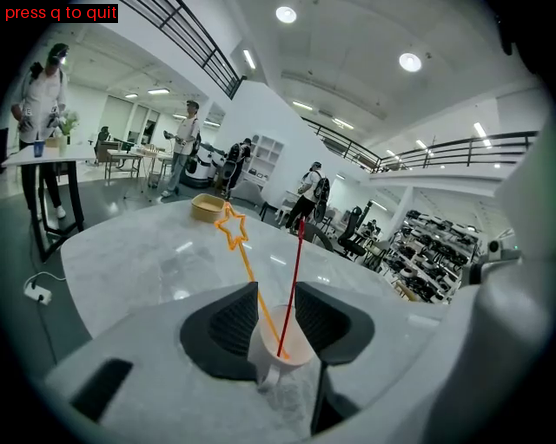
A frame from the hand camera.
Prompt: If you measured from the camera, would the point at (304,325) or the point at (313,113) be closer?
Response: The point at (304,325).

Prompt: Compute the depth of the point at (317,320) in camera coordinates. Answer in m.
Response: Around 0.07 m.

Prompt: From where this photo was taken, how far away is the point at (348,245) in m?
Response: Around 2.34 m.

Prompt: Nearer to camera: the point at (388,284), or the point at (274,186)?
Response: The point at (388,284).

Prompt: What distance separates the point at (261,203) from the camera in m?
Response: Around 1.74 m.

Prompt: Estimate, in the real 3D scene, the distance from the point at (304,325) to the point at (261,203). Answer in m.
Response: Around 1.70 m.

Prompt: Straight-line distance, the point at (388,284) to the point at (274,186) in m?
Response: Around 3.37 m.

